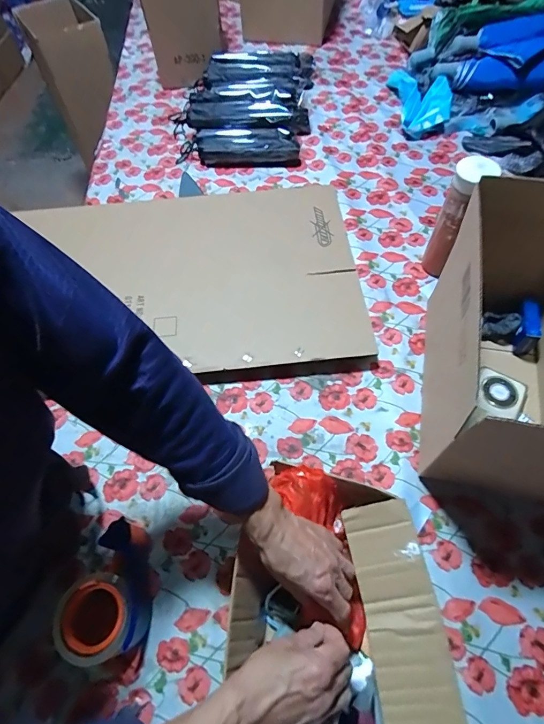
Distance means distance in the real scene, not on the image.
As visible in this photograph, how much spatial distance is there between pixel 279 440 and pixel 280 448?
0.013 metres

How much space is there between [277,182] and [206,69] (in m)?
0.441

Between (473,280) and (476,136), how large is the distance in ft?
2.460

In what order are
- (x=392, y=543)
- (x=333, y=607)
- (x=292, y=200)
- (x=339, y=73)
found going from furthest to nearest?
(x=339, y=73)
(x=292, y=200)
(x=392, y=543)
(x=333, y=607)

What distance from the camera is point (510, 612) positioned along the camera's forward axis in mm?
522

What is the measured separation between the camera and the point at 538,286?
0.670 m

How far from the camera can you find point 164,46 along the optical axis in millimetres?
1140

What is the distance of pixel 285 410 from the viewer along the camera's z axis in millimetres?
678

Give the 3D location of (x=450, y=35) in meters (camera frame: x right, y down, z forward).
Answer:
(0.486, -0.893, 1.094)

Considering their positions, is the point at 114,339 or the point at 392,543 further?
the point at 392,543

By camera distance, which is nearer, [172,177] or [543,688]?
[543,688]

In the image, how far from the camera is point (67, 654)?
471mm

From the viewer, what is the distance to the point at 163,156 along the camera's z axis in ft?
3.394

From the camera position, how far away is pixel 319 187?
37.08 inches

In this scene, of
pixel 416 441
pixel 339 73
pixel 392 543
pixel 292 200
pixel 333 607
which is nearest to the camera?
pixel 333 607

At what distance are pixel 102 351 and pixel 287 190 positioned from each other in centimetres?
74.2

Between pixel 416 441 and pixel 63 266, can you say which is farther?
pixel 416 441

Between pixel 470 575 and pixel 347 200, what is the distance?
0.770 meters

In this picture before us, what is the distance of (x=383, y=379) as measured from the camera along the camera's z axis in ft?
2.299

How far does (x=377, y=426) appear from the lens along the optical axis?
0.656 meters

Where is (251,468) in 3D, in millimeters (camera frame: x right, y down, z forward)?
(-23, 117, 440)

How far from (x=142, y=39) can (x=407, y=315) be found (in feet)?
4.465

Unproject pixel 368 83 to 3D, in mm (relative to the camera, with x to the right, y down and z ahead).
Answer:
(285, -825, 1188)
